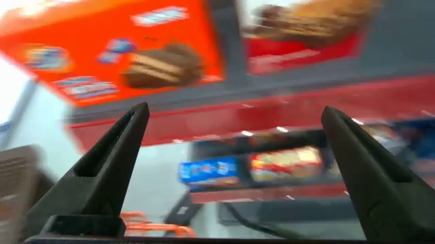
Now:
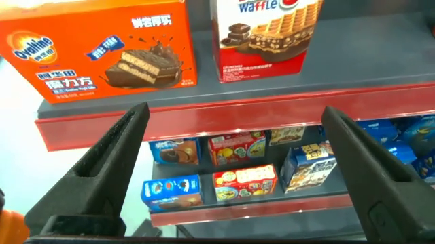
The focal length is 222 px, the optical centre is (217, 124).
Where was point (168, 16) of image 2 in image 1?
[179, 8]
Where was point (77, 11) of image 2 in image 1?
[76, 15]
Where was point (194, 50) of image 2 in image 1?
[220, 33]
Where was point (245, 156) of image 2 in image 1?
[285, 136]
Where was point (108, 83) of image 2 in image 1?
[127, 85]
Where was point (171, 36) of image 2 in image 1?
[187, 31]
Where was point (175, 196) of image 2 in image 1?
[212, 178]
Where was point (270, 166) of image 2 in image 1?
[313, 148]
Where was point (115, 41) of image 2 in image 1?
[126, 42]
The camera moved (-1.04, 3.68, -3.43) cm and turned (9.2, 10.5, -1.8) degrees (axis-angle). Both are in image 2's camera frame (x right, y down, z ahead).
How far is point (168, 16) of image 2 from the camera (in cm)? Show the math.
In image 1: (179, 8)
Lens distortion: small
With the camera's turn undone = (179, 8) rotated by (-9.2, -10.5, 1.8) degrees = (143, 44)
Disparity in y = 44 - 16 = 28 px
Pixels from centre = 44 - 124 = -80 px
Depth = (focal length × move down - pixels from centre × move ahead) / disparity = (222 × 3.68 - (-80) × (-3.43)) / 28 = (816.96 - 274.4) / 28 = 542.56 / 28 = 19.4 cm
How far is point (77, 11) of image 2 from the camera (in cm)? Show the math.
In image 1: (76, 15)
Lens distortion: small
With the camera's turn undone = (76, 15) rotated by (-9.2, -10.5, 1.8) degrees = (27, 39)
Disparity in x = 27 - 77 = -50 px
Pixels from centre = 27 - 217 = -190 px
Depth = (focal length × move right - pixels from centre × move ahead) / disparity = (222 × (-1.04) - (-190) × (-3.43)) / (-50) = (-230.88 - 651.7) / (-50) = -882.58 / (-50) = 17.7 cm
